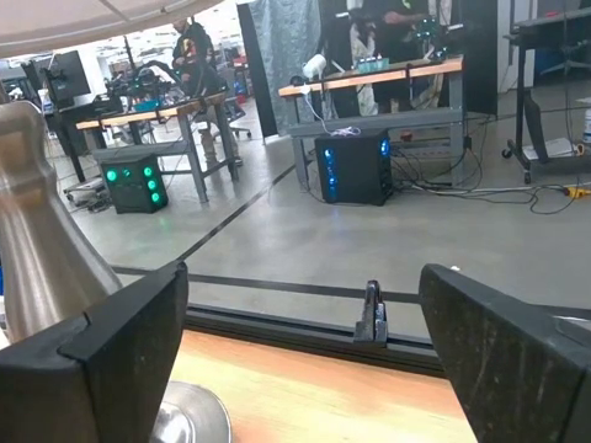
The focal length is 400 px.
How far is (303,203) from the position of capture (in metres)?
2.52

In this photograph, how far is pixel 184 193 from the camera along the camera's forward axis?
310.4 centimetres

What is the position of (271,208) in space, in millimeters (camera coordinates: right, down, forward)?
(-158, -82, 2537)

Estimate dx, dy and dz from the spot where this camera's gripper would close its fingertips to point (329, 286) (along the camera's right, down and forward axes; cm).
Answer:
(12.6, 23.6, 147.6)

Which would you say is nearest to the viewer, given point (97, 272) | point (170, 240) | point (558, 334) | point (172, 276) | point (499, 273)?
point (558, 334)

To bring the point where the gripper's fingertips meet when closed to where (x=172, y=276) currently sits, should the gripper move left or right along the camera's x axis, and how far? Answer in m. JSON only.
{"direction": "left", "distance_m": 0.033}

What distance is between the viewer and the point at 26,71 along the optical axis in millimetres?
2825

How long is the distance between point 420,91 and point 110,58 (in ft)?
8.52

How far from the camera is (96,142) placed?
3.17 metres

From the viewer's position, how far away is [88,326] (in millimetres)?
67

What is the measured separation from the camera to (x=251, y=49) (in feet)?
11.90

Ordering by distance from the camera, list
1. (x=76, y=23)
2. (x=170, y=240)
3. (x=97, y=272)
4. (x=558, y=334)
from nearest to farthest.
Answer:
1. (x=558, y=334)
2. (x=97, y=272)
3. (x=76, y=23)
4. (x=170, y=240)

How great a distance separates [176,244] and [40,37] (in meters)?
2.01

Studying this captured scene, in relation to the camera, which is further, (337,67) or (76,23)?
(337,67)

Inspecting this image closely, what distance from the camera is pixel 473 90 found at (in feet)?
8.91

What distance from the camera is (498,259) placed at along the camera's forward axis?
1.62m

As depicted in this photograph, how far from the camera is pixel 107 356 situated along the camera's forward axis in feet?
0.21

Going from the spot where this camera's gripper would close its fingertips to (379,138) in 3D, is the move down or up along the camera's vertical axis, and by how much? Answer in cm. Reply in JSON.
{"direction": "up", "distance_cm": 48.2}

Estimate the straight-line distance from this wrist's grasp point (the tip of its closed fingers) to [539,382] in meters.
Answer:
0.06

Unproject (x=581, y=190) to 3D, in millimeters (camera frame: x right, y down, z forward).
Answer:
(1415, -156, 2057)

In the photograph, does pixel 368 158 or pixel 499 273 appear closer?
pixel 499 273

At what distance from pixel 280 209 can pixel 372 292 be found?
211.6cm

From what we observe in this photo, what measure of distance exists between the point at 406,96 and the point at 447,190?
1.998 ft

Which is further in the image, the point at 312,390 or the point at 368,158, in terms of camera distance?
the point at 368,158

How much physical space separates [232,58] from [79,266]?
13.694ft

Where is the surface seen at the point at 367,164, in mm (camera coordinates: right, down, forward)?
(408, -329, 2327)

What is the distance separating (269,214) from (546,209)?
1.43 metres
